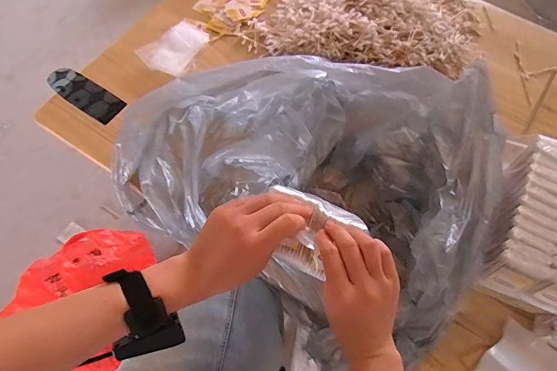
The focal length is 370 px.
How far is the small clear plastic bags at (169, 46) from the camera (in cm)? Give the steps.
Opposite edges: (149, 69), (206, 31)
True span ≈ 13.4 cm
Span in pixels = √((206 − 149)² + (69 − 31)²) = 69 px
Distance from the camera = focal length × true span / span in pixels = 370 × 13.4 / 69 = 71.9 cm
